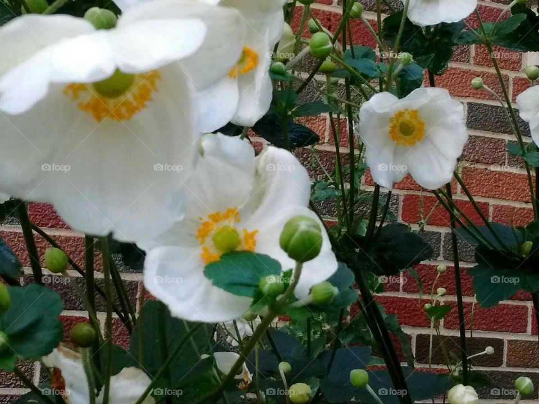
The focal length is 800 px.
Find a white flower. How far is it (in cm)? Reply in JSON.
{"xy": [238, 211], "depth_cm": 30.4}
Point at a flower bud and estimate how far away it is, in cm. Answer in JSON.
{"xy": [301, 238], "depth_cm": 25.3}
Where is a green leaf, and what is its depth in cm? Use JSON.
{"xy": [241, 272], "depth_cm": 26.4}
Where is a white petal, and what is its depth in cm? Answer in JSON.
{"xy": [189, 287], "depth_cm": 26.8}
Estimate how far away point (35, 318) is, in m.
0.301
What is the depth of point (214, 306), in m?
0.264
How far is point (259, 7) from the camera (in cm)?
28.8
